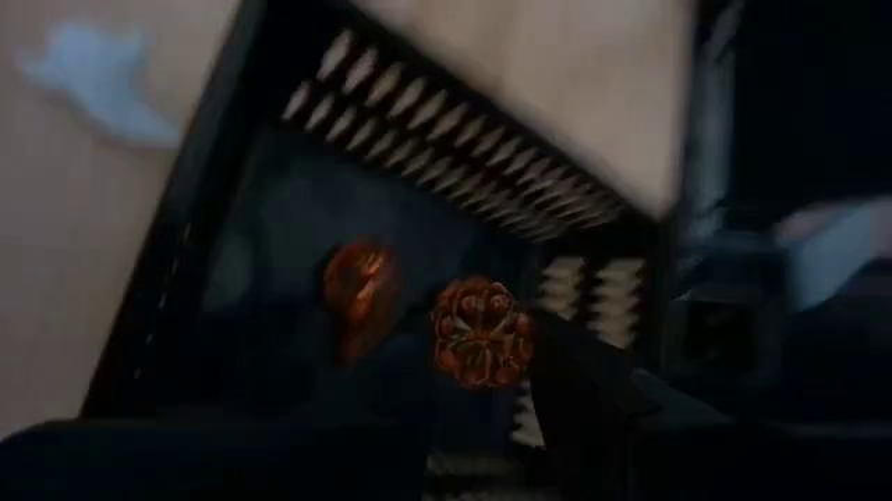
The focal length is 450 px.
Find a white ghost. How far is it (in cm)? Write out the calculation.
Position in the image: (91, 64)
Opposite edges: (88, 116), (143, 37)
Span in the image = √((143 - 88)² + (116 - 37)²) = 96 px
Real span ≈ 2.6 cm
Distance from the camera = focal length × real span / span in the image = 450 × 2.6 / 96 = 12.2 cm
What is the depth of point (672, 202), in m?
0.29
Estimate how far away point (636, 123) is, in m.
0.27
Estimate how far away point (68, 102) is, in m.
0.11
